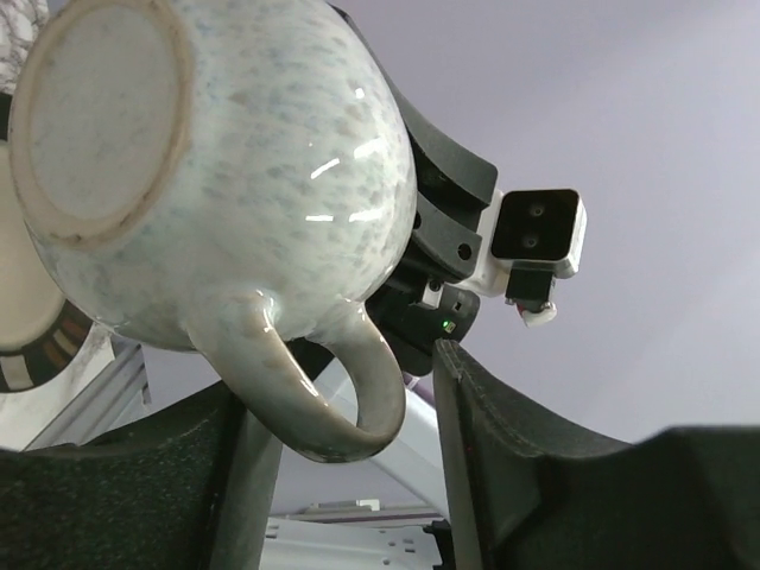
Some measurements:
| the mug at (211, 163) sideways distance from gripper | left 0.024 m |
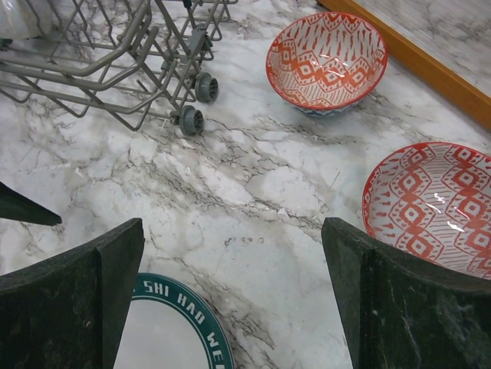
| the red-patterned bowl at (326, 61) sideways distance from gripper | right 0.103 m |
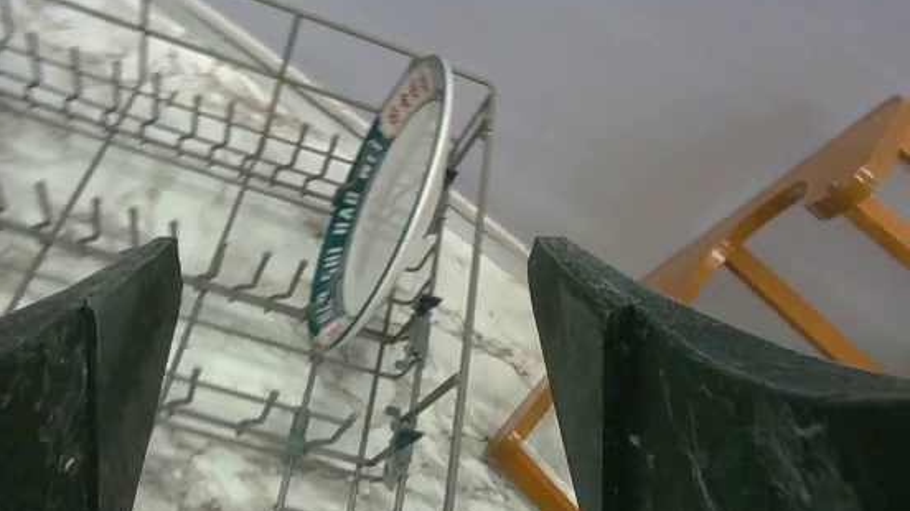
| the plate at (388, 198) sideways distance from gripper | right 0.012 m |
